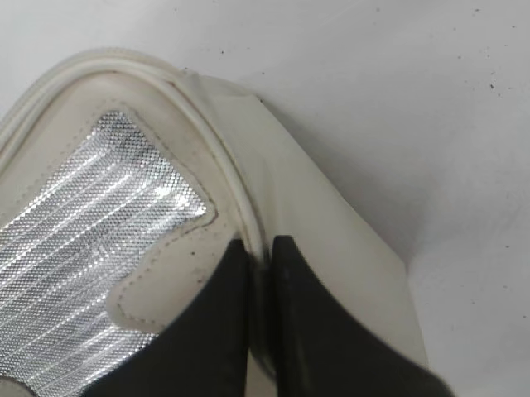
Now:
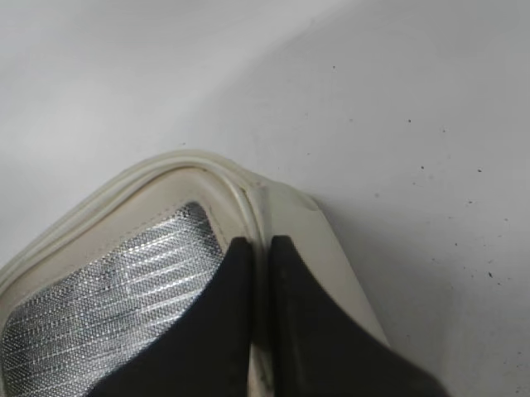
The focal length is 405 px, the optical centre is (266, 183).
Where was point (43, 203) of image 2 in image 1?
out of view
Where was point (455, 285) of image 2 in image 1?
[426, 102]
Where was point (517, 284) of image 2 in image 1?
[484, 96]
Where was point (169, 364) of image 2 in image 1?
on the gripper
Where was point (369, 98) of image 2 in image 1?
out of view
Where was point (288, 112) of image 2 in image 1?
out of view
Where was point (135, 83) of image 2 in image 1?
out of view
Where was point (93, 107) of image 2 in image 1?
out of view
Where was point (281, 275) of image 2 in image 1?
on the gripper
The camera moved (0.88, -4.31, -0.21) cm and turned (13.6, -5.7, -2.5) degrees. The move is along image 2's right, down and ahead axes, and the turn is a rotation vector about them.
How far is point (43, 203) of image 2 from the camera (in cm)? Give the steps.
Same point in image 1: out of view, so can't triangulate
Estimated depth ≈ 34.2 cm
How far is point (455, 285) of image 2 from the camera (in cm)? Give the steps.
Same point in image 1: (426, 102)
Lens distortion: small
Corrected for the turn = (426, 102) rotated by (-13.6, 5.7, 2.5) degrees = (473, 206)
Parallax in y = 206 − 285 = -79 px
Pixels from centre = 206 − 183 = 23 px
Depth = (focal length × move down − pixels from centre × move ahead) / parallax = (405 × (-4.31) − 23 × (-0.21)) / (-79) = (-1745.55 − (-4.83)) / (-79) = -1740.72 / (-79) = 22.0 cm
